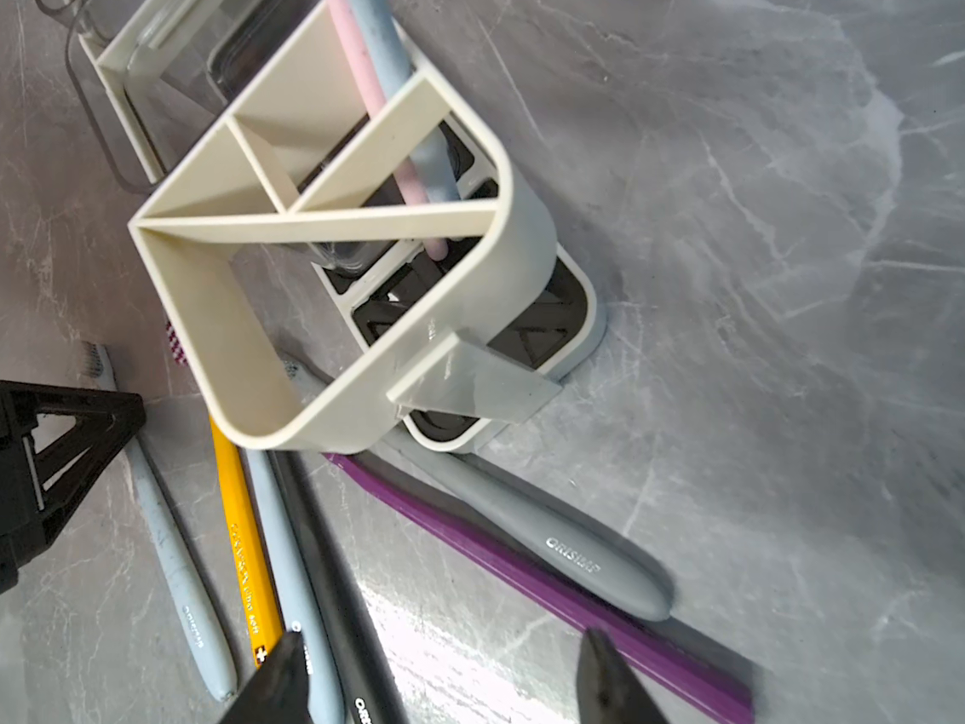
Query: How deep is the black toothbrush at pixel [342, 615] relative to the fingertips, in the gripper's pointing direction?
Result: About 0.092m
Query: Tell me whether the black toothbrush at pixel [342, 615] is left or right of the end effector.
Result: Left
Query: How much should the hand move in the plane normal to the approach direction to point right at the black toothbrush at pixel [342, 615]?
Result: 0.041m to the left, 0.103m down
